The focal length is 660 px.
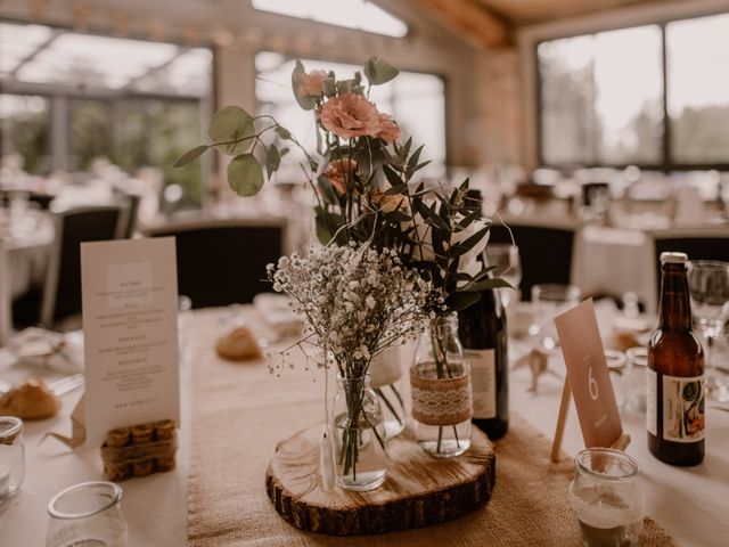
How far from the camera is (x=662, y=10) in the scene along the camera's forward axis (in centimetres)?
715

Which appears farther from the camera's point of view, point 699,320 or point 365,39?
point 365,39

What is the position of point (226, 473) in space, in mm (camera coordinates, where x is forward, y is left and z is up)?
(924, 194, -281)

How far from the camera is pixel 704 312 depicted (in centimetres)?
121

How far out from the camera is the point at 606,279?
11.5ft

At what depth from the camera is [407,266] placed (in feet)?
2.89

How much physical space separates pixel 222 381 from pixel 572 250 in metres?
1.35

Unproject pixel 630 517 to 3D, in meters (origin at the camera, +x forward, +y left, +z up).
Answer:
(0.70, -0.28, -0.26)

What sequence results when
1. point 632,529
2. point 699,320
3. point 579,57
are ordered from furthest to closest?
1. point 579,57
2. point 699,320
3. point 632,529

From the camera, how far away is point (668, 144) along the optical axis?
7.25 metres

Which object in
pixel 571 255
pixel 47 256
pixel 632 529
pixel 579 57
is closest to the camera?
pixel 632 529

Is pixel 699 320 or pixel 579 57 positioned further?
pixel 579 57

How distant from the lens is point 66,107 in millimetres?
12516

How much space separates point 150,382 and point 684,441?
2.51 feet

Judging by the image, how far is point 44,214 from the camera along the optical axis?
433 centimetres

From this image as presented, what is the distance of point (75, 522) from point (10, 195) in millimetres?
4405

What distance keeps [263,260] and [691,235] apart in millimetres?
1398

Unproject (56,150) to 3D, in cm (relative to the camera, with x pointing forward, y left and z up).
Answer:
(1241, 581, 231)

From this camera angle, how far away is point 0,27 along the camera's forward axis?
723 cm

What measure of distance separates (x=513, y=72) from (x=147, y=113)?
23.8ft

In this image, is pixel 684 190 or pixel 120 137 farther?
pixel 120 137

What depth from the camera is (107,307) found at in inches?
37.2

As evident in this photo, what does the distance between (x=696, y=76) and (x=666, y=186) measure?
200 cm
